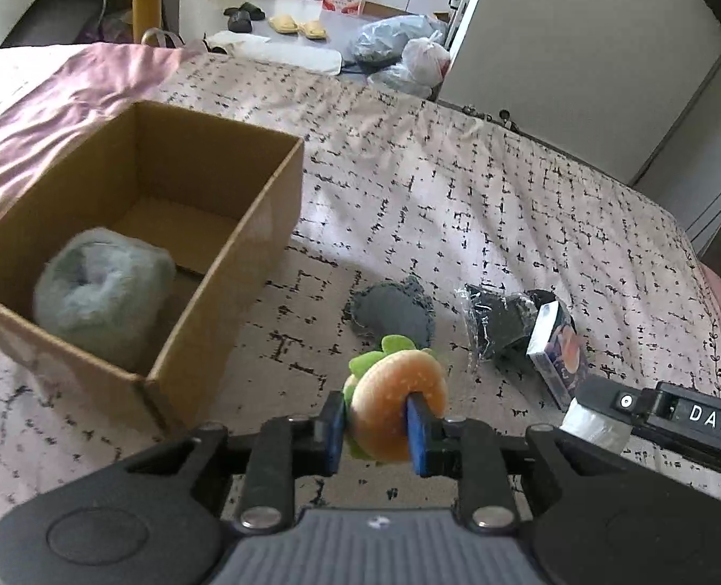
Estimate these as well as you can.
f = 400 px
Find the distance between the surface at (634, 368) and the open cardboard box @ (271, 206).

37 centimeters

The bed @ (489, 190) — depth?

Approximately 43 centimeters.

is the grey fabric pouch @ (391, 313) closer than 20 centimeters to the camera
Reply YES or NO.

NO

Which one is closer to the lens, the plush burger toy @ (395, 404) or the open cardboard box @ (271, 206), in this image?

Pretty sure it's the plush burger toy.

please estimate depth for the blue tissue pack @ (559, 355)

25 centimeters or so.

From the camera, how far is the surface at (634, 368)?

It's about 33 centimeters away.

What depth does the camera see the surface at (608, 406) at?

It's roughly 15 centimeters from the lens.

From the plush burger toy @ (395, 404), how far is the grey fabric pouch @ (391, 313)?

Around 14 centimeters, point to point.

